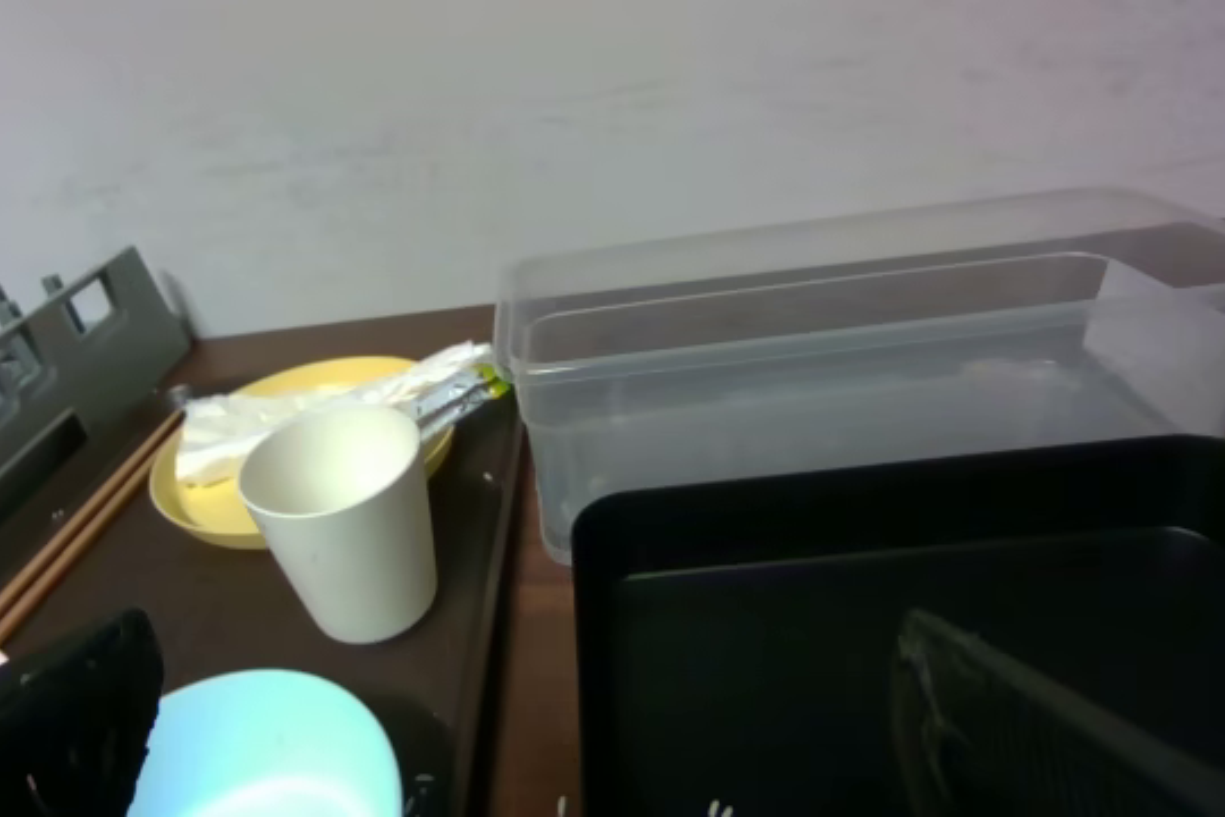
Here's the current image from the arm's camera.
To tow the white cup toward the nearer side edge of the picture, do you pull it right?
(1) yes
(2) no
(2) no
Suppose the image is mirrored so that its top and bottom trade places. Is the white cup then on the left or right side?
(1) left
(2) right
(1) left
